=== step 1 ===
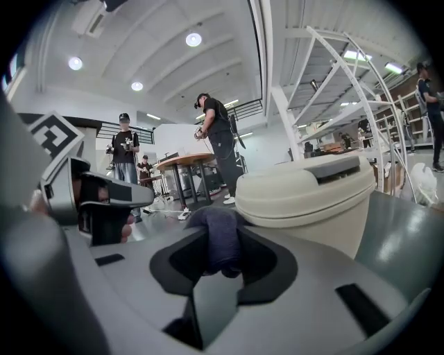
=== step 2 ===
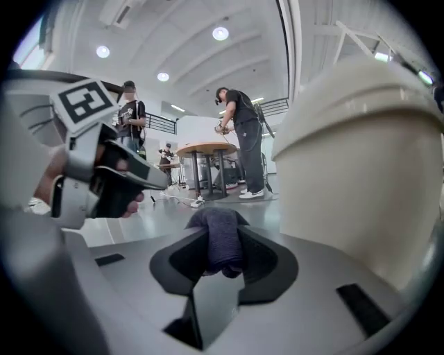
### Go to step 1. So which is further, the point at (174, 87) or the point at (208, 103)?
the point at (174, 87)

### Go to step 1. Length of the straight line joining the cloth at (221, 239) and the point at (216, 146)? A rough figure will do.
1.3 m

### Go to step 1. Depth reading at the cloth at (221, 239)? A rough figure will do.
0.1 m

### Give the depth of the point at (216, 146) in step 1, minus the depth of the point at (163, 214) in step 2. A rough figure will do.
0.4 m

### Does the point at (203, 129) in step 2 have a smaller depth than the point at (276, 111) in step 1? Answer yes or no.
no

